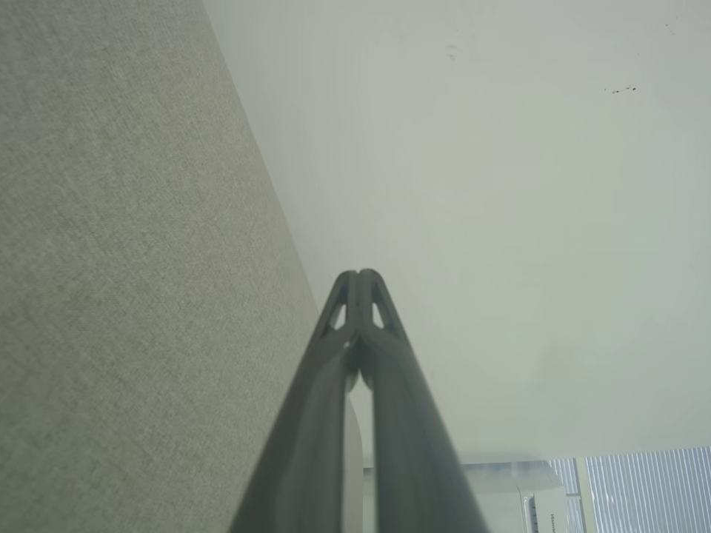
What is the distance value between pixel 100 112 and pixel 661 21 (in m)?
0.674

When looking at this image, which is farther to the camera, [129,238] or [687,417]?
[687,417]

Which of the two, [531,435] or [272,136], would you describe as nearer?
[272,136]

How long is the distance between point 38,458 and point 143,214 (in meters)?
0.120

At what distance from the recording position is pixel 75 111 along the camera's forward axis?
0.167m

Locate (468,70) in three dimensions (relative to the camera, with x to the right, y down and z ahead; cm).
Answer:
(16.6, -28.9, 51.1)

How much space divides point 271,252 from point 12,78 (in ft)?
0.753

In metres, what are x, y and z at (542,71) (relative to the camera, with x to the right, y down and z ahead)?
(0.276, -0.289, 0.505)

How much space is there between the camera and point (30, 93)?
0.147m

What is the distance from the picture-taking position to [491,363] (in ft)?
2.873

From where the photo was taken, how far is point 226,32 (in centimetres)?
50.9

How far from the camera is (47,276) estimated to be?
0.486 feet

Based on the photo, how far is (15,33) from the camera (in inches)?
5.56

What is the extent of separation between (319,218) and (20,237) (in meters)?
0.543

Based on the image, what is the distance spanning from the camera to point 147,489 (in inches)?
7.28

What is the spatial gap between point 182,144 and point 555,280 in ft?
2.359

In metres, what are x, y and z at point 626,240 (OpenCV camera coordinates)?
(0.518, -0.049, 0.659)

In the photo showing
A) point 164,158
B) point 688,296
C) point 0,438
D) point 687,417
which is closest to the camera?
point 0,438

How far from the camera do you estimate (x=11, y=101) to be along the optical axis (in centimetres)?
13.9

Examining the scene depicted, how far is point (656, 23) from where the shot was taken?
0.455 meters

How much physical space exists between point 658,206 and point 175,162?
76.9cm

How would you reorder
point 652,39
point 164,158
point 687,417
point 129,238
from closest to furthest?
point 129,238, point 164,158, point 652,39, point 687,417
